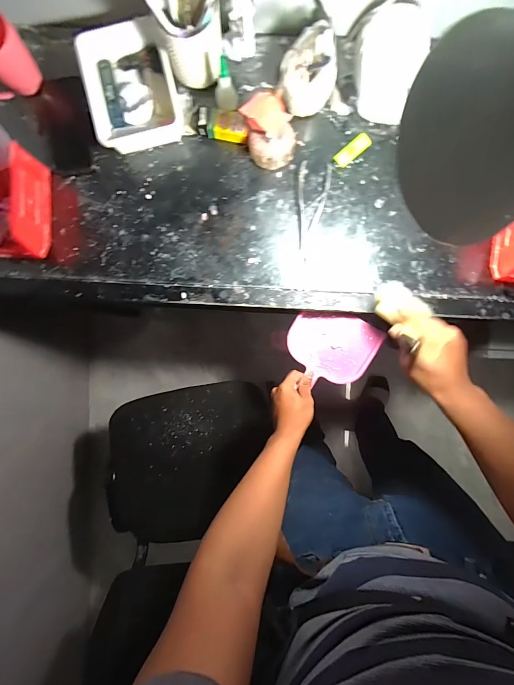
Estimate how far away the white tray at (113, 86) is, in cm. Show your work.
Opposite edges: (113, 24), (146, 150)
Physical span ≈ 23.0 cm
Apparent span = sqrt((146 - 113)^2 + (150 - 24)^2) = 130 px
Focal length ≈ 330 px
Distance from the camera = focal length * physical span / apparent span = 330 * 23.0 / 130 = 58.4 cm
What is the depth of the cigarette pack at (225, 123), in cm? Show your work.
Opposite edges: (197, 123), (247, 129)
Physical span ≈ 9.2 cm
Apparent span = sqrt((247 - 197)^2 + (129 - 123)^2) = 50 px
Distance from the camera = focal length * physical span / apparent span = 330 * 9.2 / 50 = 60.7 cm
